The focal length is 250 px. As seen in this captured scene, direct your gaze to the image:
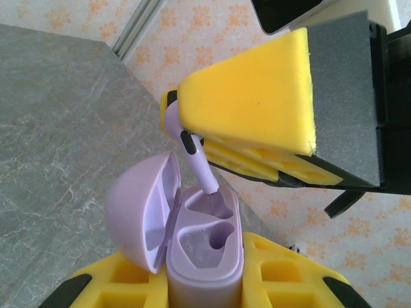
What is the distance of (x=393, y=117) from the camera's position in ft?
0.32

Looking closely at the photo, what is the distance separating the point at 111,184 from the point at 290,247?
0.52m

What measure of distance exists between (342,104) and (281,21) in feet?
0.27

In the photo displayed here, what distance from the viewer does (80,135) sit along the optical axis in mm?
413

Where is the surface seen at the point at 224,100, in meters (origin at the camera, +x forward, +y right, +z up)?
(0.072, 0.006, 0.016)

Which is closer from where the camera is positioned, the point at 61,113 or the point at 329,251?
the point at 61,113

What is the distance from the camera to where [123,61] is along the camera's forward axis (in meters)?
0.73

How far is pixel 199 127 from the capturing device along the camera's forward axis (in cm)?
7.4

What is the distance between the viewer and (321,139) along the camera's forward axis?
7.0 centimetres

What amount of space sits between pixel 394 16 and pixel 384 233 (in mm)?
633

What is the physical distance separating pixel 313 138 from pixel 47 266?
0.30m

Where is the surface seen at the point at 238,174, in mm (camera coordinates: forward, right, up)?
(130, 18, -10)

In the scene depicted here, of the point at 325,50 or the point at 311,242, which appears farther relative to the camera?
the point at 311,242

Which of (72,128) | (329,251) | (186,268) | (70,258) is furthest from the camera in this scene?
(329,251)

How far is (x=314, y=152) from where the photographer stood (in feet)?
0.23

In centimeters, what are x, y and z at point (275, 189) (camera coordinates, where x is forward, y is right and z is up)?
(65.9, 19.0, -9.0)

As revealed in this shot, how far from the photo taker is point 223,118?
7.2 cm

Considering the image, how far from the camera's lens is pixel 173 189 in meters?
0.09

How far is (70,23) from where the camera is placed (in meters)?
0.56

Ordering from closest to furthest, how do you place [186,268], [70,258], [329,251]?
[186,268] < [70,258] < [329,251]

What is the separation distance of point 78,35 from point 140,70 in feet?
0.60

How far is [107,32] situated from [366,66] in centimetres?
71.6

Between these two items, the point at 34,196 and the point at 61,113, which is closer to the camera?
the point at 34,196
